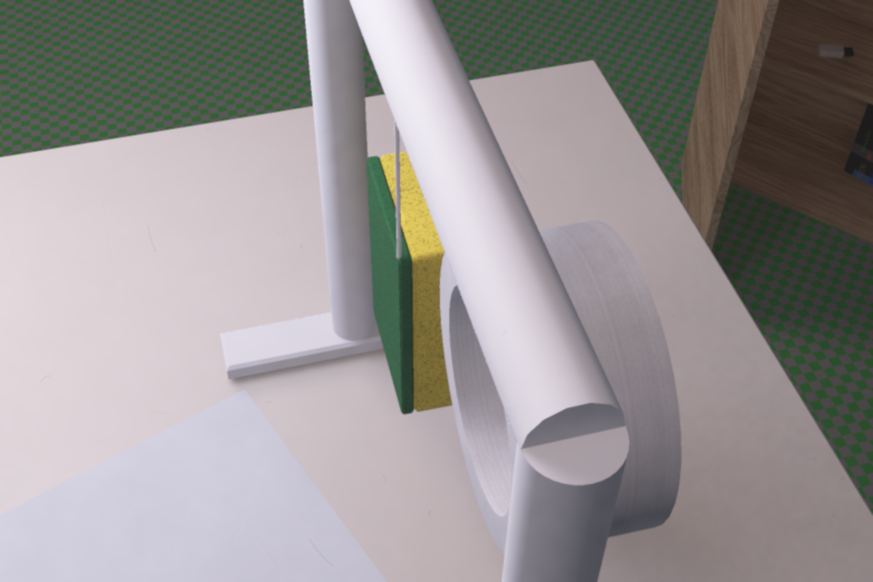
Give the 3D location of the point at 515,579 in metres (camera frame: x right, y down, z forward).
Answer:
(0.021, 0.077, 0.303)

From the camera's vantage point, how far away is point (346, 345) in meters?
0.685

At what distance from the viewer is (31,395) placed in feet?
2.203

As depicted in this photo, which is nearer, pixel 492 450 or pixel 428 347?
pixel 492 450

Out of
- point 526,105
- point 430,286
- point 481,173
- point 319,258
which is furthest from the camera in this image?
point 526,105

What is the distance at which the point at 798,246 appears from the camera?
2070 millimetres

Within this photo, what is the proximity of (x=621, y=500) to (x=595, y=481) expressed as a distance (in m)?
0.081

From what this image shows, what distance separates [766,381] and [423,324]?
0.905ft

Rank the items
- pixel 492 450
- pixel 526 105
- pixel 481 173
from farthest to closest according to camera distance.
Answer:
1. pixel 526 105
2. pixel 492 450
3. pixel 481 173

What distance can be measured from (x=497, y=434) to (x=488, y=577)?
21.4 centimetres

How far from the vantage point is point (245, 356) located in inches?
26.64

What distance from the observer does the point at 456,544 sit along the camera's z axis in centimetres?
60.8

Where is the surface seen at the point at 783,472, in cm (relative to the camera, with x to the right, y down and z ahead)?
(19.5, 10.2, 64.0)

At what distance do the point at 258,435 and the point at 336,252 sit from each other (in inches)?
4.58

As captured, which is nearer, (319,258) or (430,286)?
(430,286)

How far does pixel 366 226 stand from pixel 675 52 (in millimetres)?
1985

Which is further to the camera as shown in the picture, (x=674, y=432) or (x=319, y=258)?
(x=319, y=258)

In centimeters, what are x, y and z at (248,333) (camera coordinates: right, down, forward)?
(-11.4, 2.6, 68.9)

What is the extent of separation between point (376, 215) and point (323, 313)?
0.702 ft

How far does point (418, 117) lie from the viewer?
332 mm

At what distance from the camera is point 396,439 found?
653mm

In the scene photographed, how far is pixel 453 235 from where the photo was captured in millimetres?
304

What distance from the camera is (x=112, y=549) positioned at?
60.3 cm
